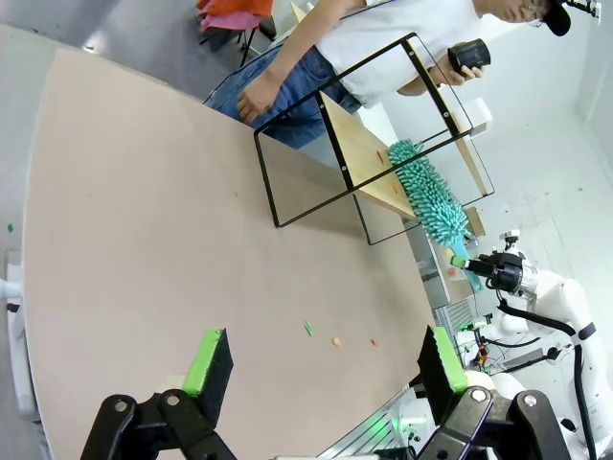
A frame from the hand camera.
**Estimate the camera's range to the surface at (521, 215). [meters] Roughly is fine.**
Approx. 3.64 m

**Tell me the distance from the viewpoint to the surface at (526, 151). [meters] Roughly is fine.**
Approx. 3.66 m

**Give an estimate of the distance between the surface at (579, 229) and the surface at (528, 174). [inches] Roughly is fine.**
Approx. 37 in

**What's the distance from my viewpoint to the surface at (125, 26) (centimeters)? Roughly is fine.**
Approx. 131 cm

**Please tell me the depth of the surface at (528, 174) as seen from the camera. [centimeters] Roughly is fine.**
Approx. 363 cm

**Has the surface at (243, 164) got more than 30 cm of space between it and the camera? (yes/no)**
Yes

